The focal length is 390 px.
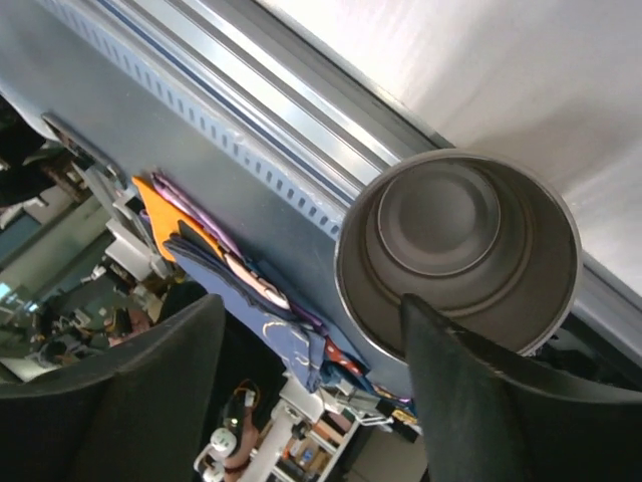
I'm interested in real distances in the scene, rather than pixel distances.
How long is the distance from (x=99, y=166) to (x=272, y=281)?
0.37 meters

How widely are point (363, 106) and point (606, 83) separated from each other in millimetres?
100

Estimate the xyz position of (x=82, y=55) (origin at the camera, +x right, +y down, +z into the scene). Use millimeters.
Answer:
(-222, -175, 361)

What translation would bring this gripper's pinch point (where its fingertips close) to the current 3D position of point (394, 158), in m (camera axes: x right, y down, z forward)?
(0.042, -0.065, 0.055)

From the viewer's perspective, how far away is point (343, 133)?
0.22 meters

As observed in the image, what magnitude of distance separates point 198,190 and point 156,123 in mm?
93

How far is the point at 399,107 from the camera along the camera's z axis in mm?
178

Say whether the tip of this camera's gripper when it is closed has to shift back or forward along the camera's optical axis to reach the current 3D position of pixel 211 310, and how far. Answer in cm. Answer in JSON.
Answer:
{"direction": "back", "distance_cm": 2.4}

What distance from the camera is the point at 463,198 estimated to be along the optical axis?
0.565 feet

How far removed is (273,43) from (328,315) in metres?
0.35

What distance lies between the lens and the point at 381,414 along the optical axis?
0.68m

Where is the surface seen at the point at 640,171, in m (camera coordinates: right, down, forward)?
(0.109, -0.025, 0.132)

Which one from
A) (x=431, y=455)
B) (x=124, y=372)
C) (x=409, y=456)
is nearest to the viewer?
(x=124, y=372)

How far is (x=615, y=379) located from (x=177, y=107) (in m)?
0.35

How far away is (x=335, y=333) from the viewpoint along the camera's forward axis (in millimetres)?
526

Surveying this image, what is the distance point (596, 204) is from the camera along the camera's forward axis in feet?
0.50

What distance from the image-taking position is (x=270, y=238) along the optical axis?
411 millimetres

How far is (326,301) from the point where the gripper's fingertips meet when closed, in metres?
0.31

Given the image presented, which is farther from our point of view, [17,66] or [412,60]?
[17,66]

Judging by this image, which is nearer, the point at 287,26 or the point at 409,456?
the point at 287,26

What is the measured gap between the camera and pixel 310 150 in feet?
0.81

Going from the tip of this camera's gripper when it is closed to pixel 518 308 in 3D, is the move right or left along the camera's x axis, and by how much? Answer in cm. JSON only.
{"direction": "right", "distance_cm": 8.1}

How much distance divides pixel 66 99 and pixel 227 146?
0.34 meters

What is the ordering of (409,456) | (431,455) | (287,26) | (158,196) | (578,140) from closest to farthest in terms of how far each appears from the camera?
(431,455) → (578,140) → (287,26) → (158,196) → (409,456)

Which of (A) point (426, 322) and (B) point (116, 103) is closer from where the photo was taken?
(A) point (426, 322)

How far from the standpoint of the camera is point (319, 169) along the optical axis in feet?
0.84

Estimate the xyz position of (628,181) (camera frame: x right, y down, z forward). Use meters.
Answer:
(0.109, -0.022, 0.137)
